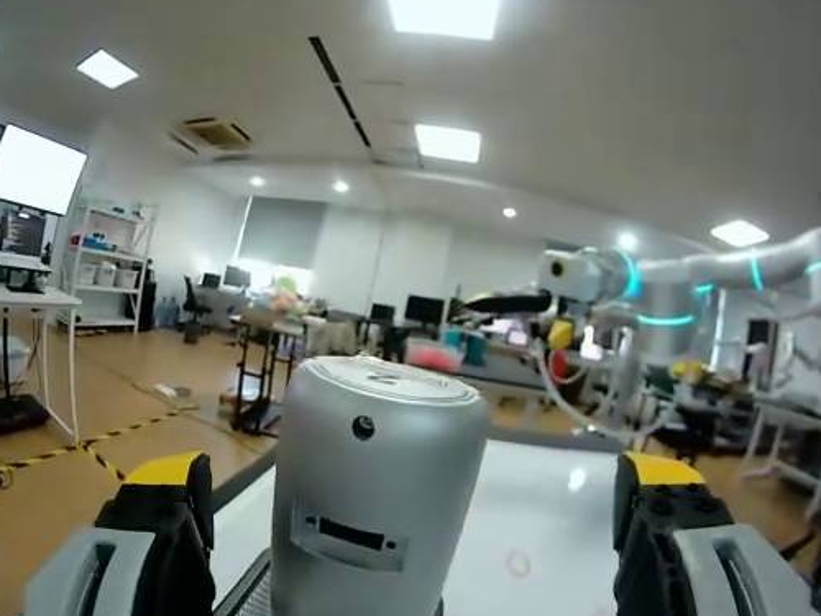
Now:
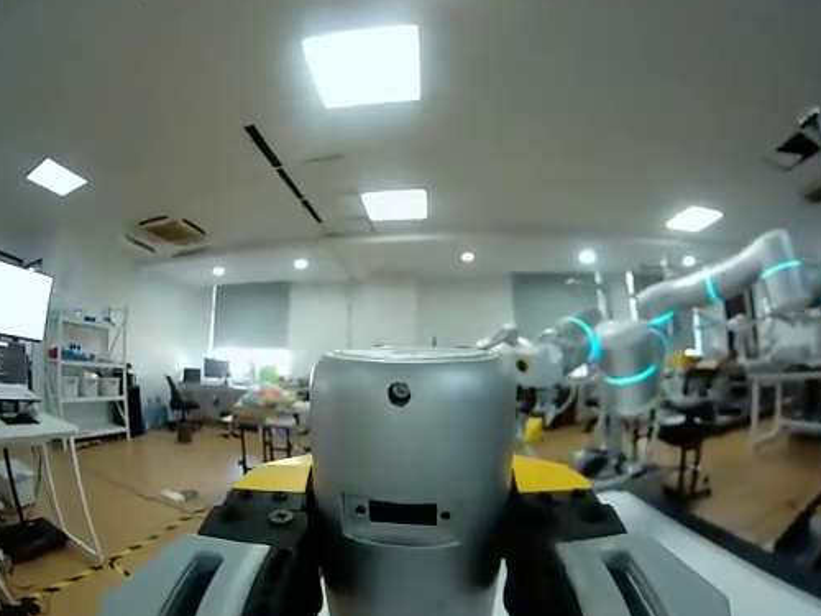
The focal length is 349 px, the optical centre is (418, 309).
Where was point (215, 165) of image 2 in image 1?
[273, 72]
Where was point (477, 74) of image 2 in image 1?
[553, 28]
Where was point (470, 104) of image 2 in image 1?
[542, 56]
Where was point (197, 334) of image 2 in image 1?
[224, 240]
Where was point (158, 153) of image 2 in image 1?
[216, 53]
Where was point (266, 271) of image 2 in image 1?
[305, 189]
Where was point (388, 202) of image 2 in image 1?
[440, 139]
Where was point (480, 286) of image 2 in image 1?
[515, 244]
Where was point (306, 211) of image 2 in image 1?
[356, 132]
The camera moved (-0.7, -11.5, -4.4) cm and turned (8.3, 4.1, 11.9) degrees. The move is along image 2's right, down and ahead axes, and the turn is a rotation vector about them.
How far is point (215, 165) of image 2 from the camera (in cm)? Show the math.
Match in image 1: (273, 72)
Lens distortion: too large to triangulate
Estimated depth ≈ 230.8 cm
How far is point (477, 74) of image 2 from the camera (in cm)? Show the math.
Match in image 1: (553, 28)
Lens distortion: too large to triangulate
Estimated depth ≈ 170.5 cm
